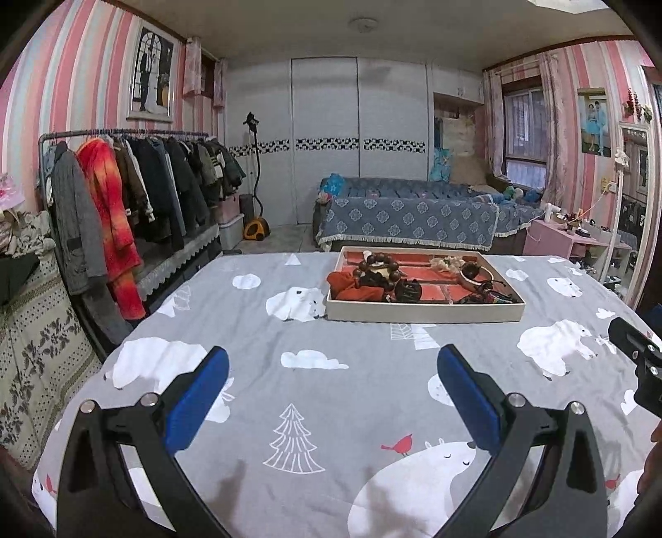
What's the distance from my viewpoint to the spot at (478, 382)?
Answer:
7.3 centimeters
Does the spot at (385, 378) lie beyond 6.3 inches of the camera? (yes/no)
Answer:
Yes
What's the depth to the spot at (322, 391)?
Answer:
25.9 centimeters
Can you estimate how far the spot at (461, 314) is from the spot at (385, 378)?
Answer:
16.3 centimeters
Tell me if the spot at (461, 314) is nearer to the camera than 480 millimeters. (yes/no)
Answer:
Yes
